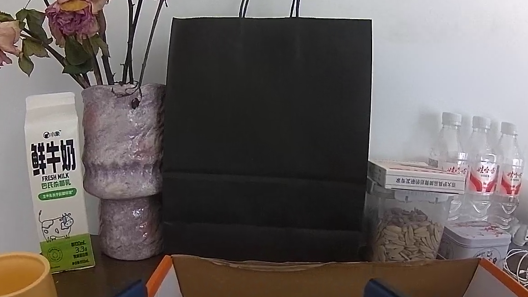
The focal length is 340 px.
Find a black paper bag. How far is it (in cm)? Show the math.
Position in the image: (266, 102)
Edges: (164, 135), (368, 141)
Apparent span = sqrt((368 - 164)^2 + (141 - 135)^2) = 204 px
Physical span ≈ 24.7 cm
Distance from the camera = focal length * physical span / apparent span = 340 * 24.7 / 204 = 41.2 cm
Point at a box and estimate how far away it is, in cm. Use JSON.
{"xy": [463, 239], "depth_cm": 39.2}
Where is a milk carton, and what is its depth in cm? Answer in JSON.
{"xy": [52, 123], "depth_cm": 35.4}
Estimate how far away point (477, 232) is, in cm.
40.5
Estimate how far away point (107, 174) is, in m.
0.40
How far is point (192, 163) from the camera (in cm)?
41.2
